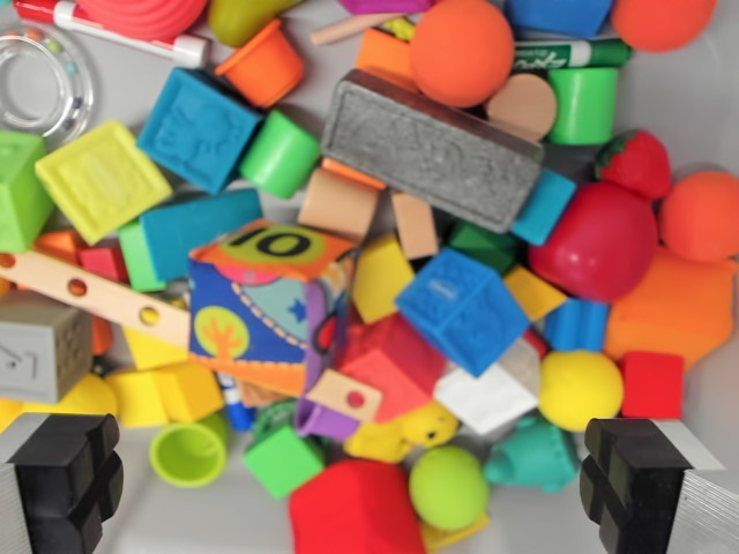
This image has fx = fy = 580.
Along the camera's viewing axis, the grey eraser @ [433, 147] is 341 millimeters out.
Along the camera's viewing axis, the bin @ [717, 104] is 407 millimeters out.
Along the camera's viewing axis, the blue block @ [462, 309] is 354 millimeters out.
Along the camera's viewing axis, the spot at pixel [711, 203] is 390 millimeters out.
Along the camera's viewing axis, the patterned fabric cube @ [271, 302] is 324 millimeters out.
